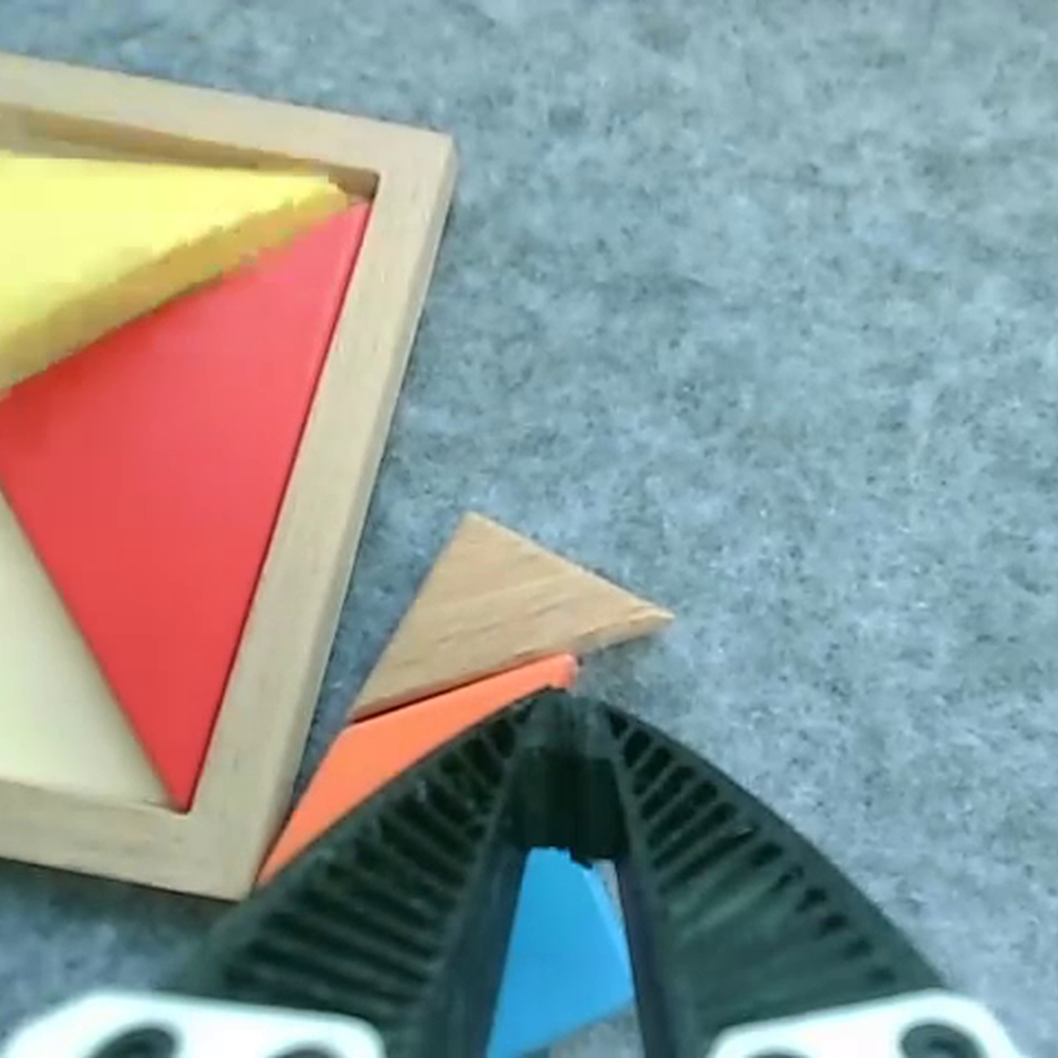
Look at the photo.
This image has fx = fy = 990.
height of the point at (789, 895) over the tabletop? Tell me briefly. Relative to the tabletop, the height of the point at (789, 895) is 5.4 centimeters.
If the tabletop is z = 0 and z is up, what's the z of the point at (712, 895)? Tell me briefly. Relative to the tabletop, the height of the point at (712, 895) is 5.5 centimeters.
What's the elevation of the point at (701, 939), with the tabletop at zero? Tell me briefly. Relative to the tabletop, the height of the point at (701, 939) is 5.9 centimeters.
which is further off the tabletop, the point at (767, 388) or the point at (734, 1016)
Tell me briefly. Of the point at (767, 388) and the point at (734, 1016), the point at (734, 1016) is higher.
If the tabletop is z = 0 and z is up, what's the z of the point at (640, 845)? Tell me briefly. Relative to the tabletop, the height of the point at (640, 845) is 4.8 centimeters.
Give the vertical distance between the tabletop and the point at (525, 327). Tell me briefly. Measured up from the tabletop, the point at (525, 327) is at 0.0 centimeters.
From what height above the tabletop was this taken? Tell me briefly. The lens's height over the tabletop is 14.9 centimeters.
